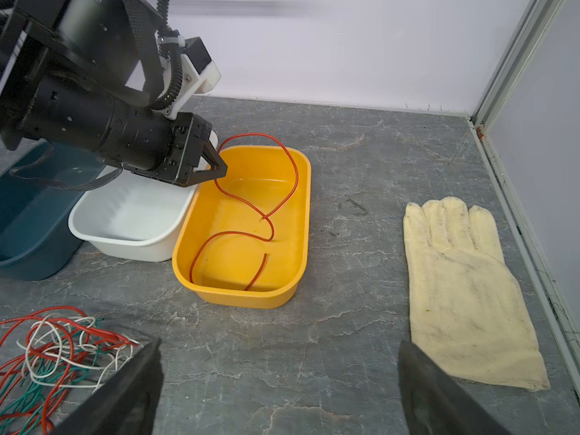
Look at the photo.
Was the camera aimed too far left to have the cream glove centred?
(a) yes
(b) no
a
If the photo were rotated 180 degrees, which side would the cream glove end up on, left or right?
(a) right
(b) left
b
